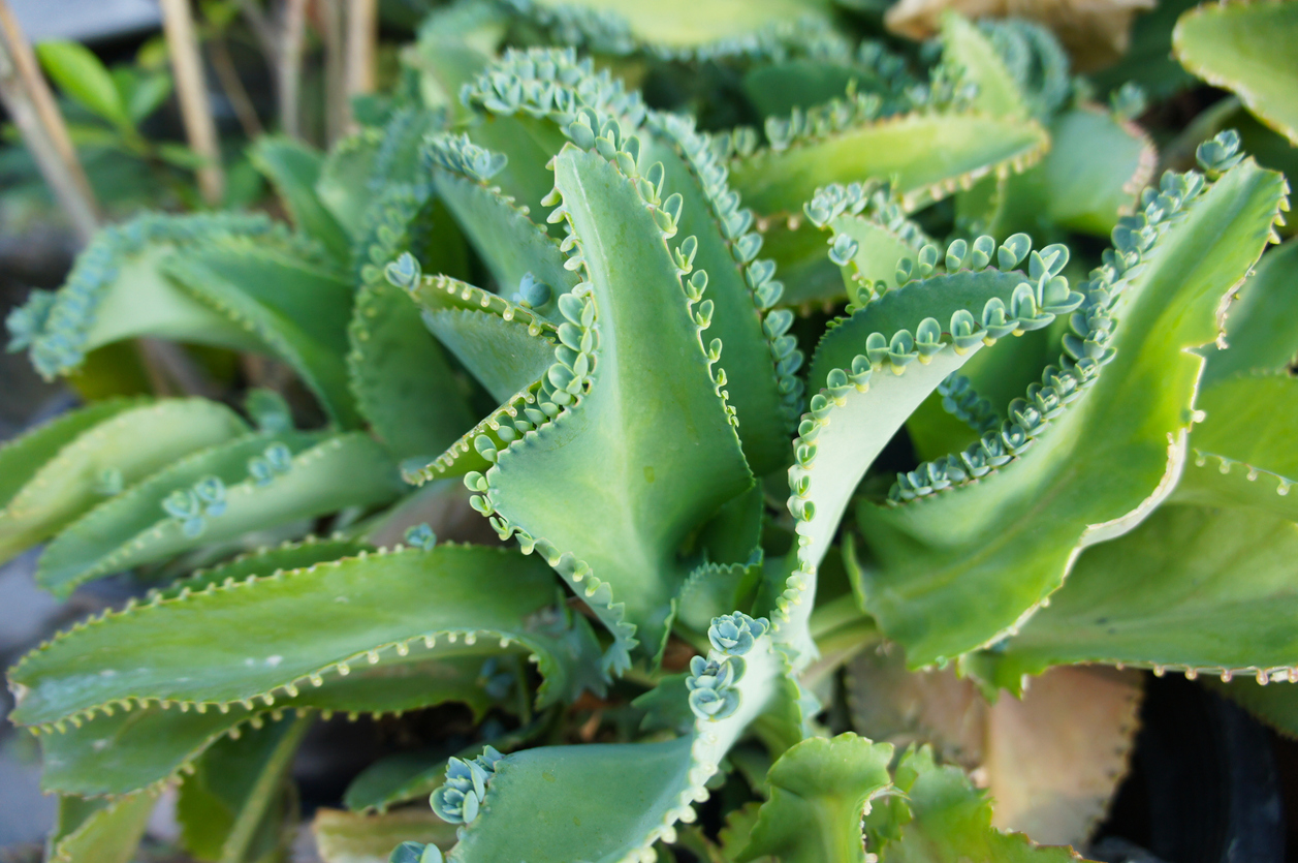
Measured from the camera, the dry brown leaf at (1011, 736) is 0.304 m away.
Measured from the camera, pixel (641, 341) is 0.232 m away.
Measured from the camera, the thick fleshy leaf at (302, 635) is 0.259 m away.
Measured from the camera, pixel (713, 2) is 0.377 m away.
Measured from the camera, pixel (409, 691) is 0.292 m away.
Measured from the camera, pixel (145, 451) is 0.338 m away.
